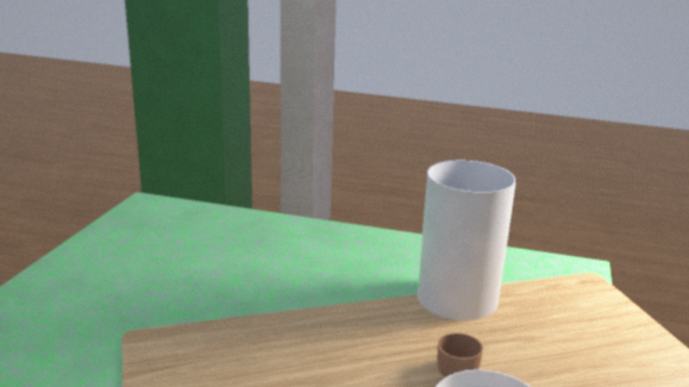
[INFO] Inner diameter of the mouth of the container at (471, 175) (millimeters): 106
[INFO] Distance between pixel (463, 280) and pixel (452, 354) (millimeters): 100
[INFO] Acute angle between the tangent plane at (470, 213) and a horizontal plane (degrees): 90
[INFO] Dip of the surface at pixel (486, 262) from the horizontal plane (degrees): 90
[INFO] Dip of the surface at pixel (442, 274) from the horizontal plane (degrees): 90
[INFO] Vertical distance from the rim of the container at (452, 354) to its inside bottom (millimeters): 31
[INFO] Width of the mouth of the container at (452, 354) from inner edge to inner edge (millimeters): 47
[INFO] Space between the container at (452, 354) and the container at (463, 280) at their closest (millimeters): 80
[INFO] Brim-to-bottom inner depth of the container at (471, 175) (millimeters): 169
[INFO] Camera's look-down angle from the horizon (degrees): 23
